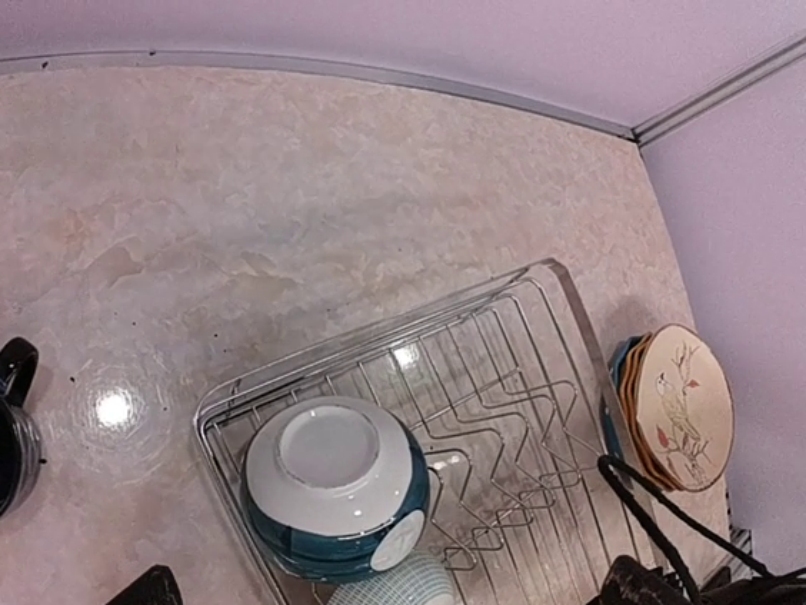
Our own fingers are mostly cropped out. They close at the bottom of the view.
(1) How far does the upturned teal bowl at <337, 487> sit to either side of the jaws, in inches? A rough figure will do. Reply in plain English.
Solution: The lateral shift required before the jaws line up with the upturned teal bowl at <337, 487> is 1 inch to the left.
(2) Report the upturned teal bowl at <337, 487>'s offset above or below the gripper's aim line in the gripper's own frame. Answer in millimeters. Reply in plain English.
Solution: In the tool frame, the vertical correction needed to align with the upturned teal bowl at <337, 487> is 83 millimeters down.
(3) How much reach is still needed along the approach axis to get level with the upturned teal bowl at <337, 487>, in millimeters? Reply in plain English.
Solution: The gripper's remaining advance to be level with the upturned teal bowl at <337, 487> is 125 millimeters.
